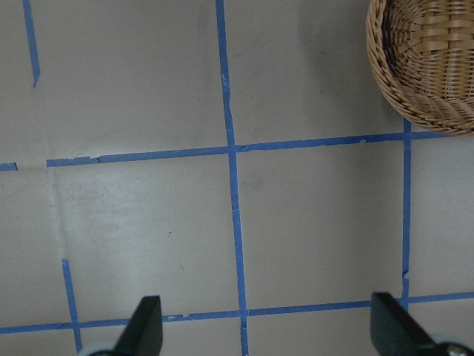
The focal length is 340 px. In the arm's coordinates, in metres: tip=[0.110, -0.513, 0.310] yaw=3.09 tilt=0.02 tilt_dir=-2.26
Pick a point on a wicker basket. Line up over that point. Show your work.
Wicker basket: pixel (420, 40)
Going straight down, the gripper lands at: (245, 197)
Offset right in the picture: about 0.221 m
Offset up in the picture: about 0.198 m
Picture right, in the arm's axes = (cos(yaw), sin(yaw)) = (cos(3.09), sin(3.09)) = (-0.999, 0.052)
Picture up, in the arm's axes = (-sin(yaw), cos(yaw)) = (-0.052, -0.999)
Move = offset right * picture right + offset up * picture up = 0.221 * (-0.999, 0.052) + 0.198 * (-0.052, -0.999) = (-0.231, -0.186) m
Goal = tip + move = (0.110, -0.513) + (-0.231, -0.186) = (-0.121, -0.699) m
Distance to move = sqrt((-0.231)^2 + (-0.186)^2) = 0.297 m
Lined up before moving (within 0.02 m)? 0.297 >= 0.02, so no
